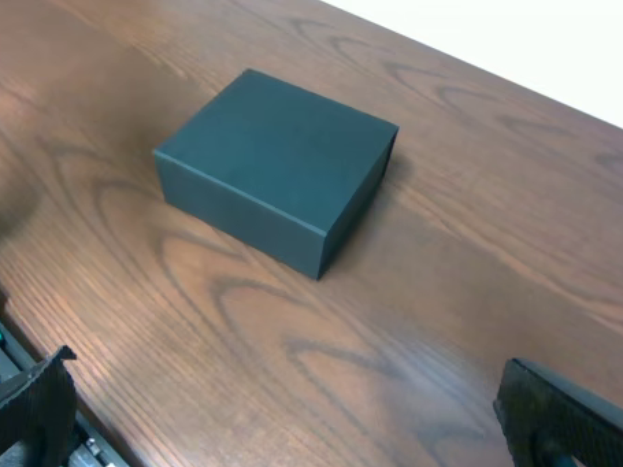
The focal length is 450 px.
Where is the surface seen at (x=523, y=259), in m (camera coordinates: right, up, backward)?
(0.236, -0.029, -0.510)

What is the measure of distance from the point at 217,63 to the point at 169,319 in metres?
0.439

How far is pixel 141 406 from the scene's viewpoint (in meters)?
0.374

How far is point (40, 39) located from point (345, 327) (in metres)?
0.675

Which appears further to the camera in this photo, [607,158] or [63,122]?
[607,158]

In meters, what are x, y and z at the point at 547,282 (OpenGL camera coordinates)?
(0.253, -0.053, -0.494)

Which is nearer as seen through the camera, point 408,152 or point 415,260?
point 415,260

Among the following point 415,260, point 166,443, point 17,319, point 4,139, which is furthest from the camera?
point 4,139

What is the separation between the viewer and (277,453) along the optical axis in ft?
1.193

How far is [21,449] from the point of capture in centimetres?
8.1

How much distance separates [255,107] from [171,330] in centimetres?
25.9

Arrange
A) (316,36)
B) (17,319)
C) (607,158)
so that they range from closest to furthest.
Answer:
(17,319)
(607,158)
(316,36)

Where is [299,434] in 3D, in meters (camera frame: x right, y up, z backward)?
(-0.011, -0.170, -0.374)

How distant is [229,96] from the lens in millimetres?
508

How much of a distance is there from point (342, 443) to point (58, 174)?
44.3 cm

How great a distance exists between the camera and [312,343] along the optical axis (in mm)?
426

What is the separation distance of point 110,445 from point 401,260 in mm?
332

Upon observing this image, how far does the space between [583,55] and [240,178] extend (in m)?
0.552

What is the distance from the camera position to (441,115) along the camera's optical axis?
65.5 centimetres

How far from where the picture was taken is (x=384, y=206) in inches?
21.24

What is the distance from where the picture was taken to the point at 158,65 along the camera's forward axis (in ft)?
2.205

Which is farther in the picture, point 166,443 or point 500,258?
point 500,258

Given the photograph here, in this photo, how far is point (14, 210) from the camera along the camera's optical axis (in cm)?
48.3
